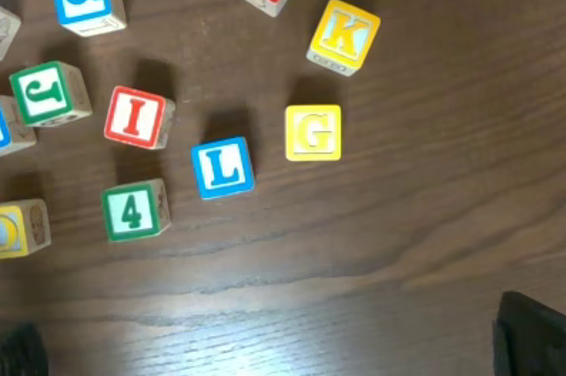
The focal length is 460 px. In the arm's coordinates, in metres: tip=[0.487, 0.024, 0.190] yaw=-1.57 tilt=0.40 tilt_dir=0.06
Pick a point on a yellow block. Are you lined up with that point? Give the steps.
Yellow block: at (311, 120)
Spot straight below the gripper: (264, 223)
Error right in the image ≈ 0.026 m
Error up in the image ≈ 0.061 m
Image right, in the arm's axes = (cos(yaw), sin(yaw)) = (cos(-1.57), sin(-1.57)) = (0.001, -1.000)
Image up, in the arm's axes = (-sin(yaw), cos(yaw)) = (1.000, 0.001)
Move = error right × image right + error up × image up = 0.026 × (0.001, -1.000) + 0.061 × (1.000, 0.001) = (0.061, -0.026) m
New position = tip + move = (0.487, 0.024) + (0.061, -0.026) = (0.548, -0.002) m
Distance to move = √(0.061² + (-0.026)²) = 0.066 m
Lined up (within 0.02 m)? 0.066 ≥ 0.02, so no
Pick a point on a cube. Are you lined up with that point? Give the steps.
Cube: at (347, 30)
Spot straight below the gripper: (264, 223)
Error right in the image ≈ 0.045 m
Error up in the image ≈ 0.110 m
Image right, in the arm's axes = (cos(yaw), sin(yaw)) = (cos(-1.57), sin(-1.57)) = (0.001, -1.000)
Image up, in the arm's axes = (-sin(yaw), cos(yaw)) = (1.000, 0.001)
Move = error right × image right + error up × image up = 0.045 × (0.001, -1.000) + 0.110 × (1.000, 0.001) = (0.110, -0.045) m
New position = tip + move = (0.487, 0.024) + (0.110, -0.045) = (0.597, -0.021) m
Distance to move = √(0.110² + (-0.045)²) = 0.119 m
Lined up (within 0.02 m)? 0.119 ≥ 0.02, so no
